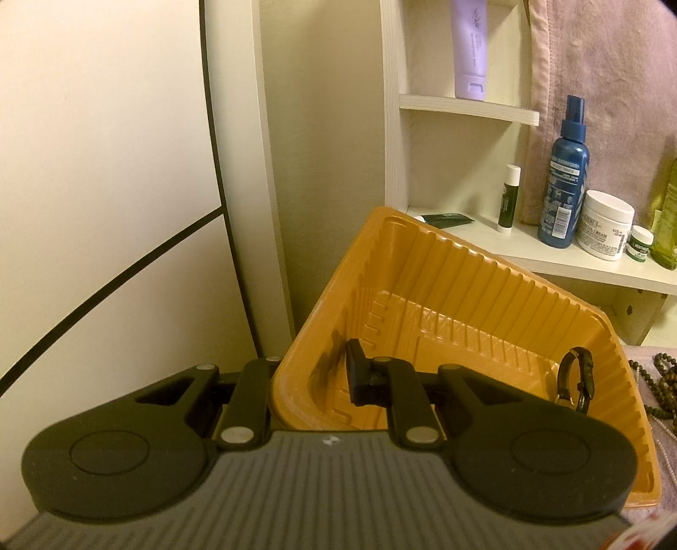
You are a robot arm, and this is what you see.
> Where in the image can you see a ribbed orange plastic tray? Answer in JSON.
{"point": [444, 296]}
